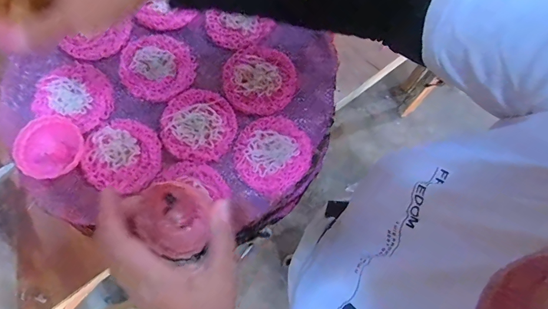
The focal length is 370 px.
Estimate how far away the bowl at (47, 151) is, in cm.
36.2
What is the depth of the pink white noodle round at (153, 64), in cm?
40.5
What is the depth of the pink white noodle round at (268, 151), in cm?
37.2
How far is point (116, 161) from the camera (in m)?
0.369
